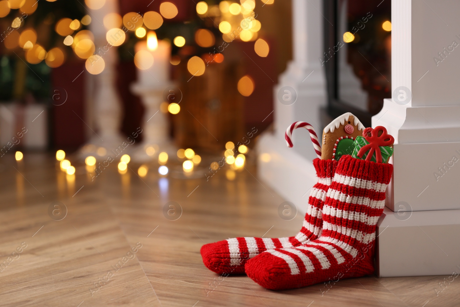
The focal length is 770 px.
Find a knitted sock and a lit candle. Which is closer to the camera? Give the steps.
Knitted sock: at (336, 233), depth ≈ 117.2 cm
Lit candle: at (153, 59), depth ≈ 217.5 cm
Comparison: 117.2 < 217.5
Closer to the camera: knitted sock
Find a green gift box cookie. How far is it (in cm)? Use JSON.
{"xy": [364, 142], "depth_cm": 119.6}
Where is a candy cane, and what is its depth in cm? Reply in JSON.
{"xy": [312, 135], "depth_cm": 130.0}
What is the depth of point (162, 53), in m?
2.185
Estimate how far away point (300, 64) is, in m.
1.831
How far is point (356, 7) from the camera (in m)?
1.576
